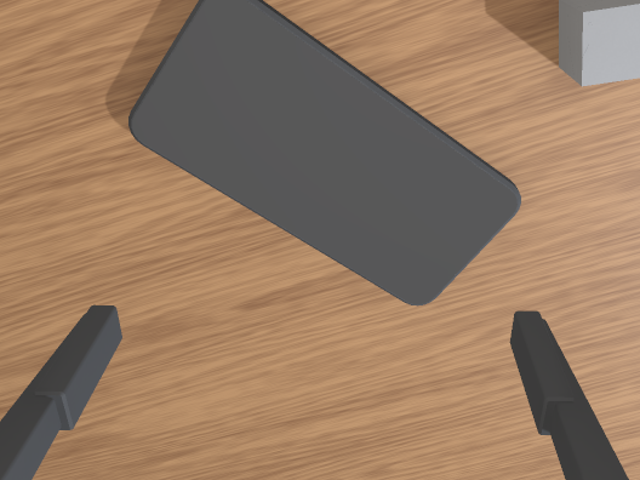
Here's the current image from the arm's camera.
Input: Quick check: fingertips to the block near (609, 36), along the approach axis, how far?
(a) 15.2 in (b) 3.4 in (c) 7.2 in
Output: b
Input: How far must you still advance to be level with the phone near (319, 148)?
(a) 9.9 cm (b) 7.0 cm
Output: a
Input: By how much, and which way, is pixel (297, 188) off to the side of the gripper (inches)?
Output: 0.6 in to the left
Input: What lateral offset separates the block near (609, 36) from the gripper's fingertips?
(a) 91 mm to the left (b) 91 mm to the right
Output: b
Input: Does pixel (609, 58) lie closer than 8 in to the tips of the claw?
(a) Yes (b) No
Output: a
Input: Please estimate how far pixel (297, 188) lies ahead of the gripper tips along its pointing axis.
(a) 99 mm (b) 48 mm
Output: a
